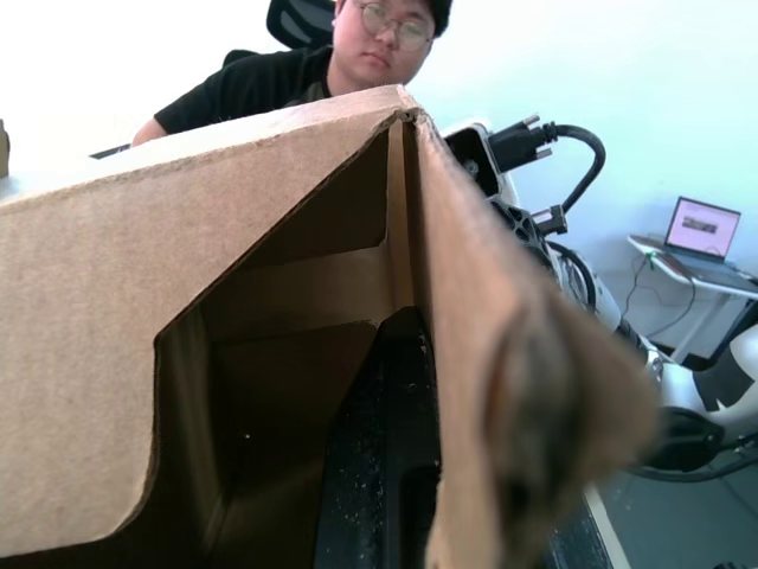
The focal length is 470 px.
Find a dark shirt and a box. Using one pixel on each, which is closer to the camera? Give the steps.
Dark shirt: pixel (269, 82), depth ≈ 93.0 cm
Box: pixel (196, 299), depth ≈ 5.5 cm
Depths: 5.5 < 93.0
Closer: box
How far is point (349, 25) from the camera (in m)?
0.845
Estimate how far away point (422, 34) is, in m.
0.838
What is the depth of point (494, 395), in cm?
6.2
